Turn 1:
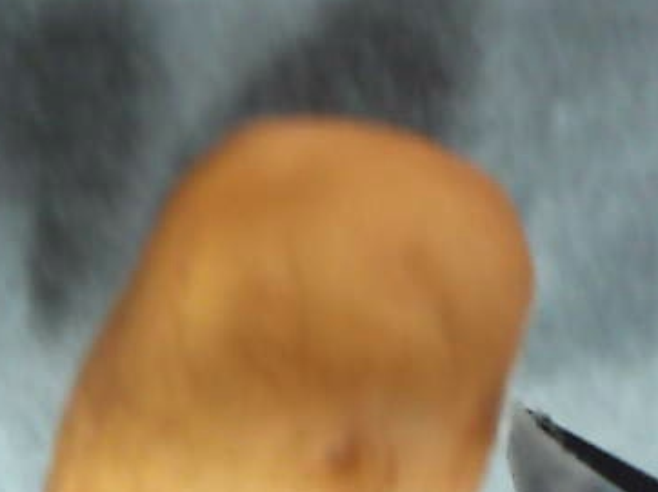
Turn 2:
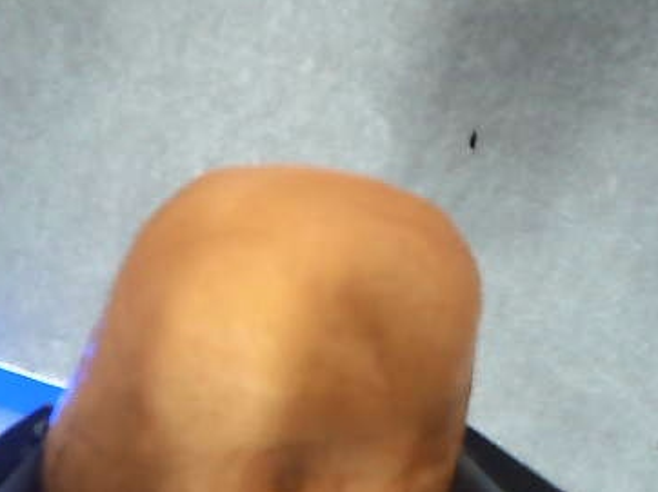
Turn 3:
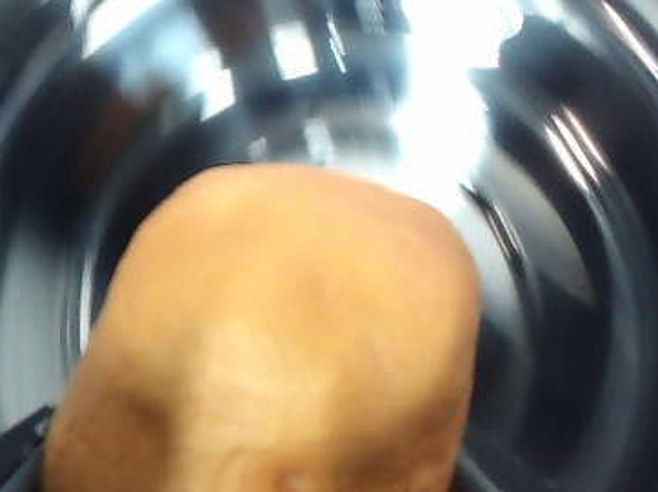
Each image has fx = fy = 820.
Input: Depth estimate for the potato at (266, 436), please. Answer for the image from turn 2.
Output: around 8.9 cm
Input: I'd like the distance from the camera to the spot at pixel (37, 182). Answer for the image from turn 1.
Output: around 13.9 cm
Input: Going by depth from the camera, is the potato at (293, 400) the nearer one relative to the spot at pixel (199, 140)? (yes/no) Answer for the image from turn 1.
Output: yes
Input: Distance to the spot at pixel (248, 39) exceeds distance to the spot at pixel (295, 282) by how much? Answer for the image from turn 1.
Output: around 3.4 cm
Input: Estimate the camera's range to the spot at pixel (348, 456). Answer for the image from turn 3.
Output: around 8.5 cm
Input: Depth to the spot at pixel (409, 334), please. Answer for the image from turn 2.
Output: around 9.7 cm
